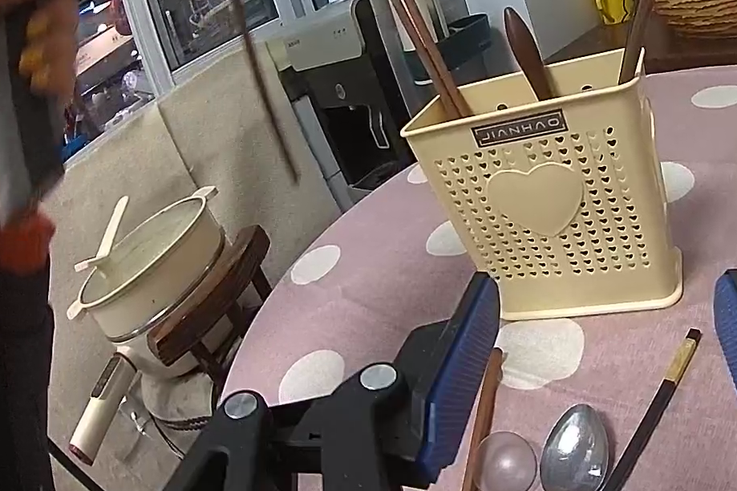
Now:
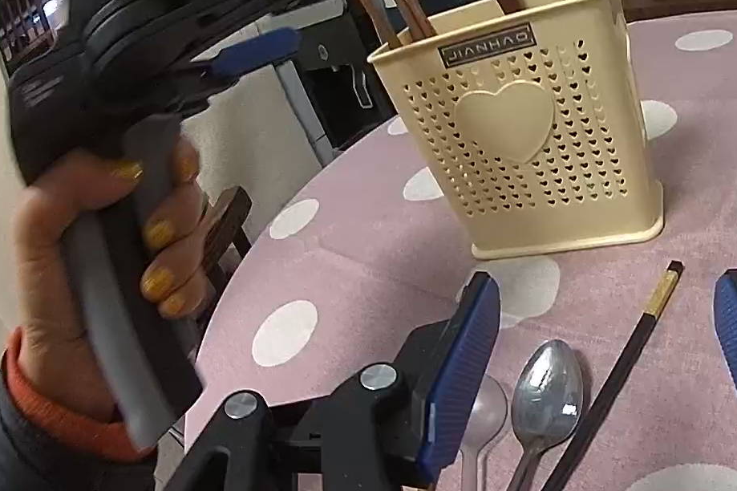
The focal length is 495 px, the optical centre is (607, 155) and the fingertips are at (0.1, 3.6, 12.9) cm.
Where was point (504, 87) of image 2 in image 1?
[535, 168]
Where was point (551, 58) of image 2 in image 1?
[581, 142]
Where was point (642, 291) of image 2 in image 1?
[662, 358]
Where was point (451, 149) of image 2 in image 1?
[481, 221]
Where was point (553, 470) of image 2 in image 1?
out of view
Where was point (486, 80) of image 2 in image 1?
[518, 160]
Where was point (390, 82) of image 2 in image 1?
[422, 155]
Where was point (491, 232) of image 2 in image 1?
[517, 296]
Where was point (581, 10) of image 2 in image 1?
[611, 100]
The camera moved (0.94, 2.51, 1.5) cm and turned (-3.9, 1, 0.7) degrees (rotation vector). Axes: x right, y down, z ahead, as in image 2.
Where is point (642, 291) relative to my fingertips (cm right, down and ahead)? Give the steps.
In image 1: (662, 358)
Lens distortion: too large to triangulate
Estimated depth ≈ 26.6 cm
Right of the camera ≈ 2.0 cm
Down from the camera ≈ 7.5 cm
From the fingertips = (right, down, depth) − fingertips = (2.0, 7.5, 26.6) − (0.1, 3.6, 12.9) = (1.9, 3.9, 13.7) cm
Between the fingers? no
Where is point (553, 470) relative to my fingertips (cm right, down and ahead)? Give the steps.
In image 1: out of view, so can't triangulate
Estimated depth ≈ 17.8 cm
Right of the camera ≈ -2.3 cm
Down from the camera ≈ 13.3 cm
From the fingertips = (right, down, depth) − fingertips = (-2.3, 13.3, 17.8) − (0.1, 3.6, 12.9) = (-2.4, 9.7, 4.9) cm
Between the fingers? no
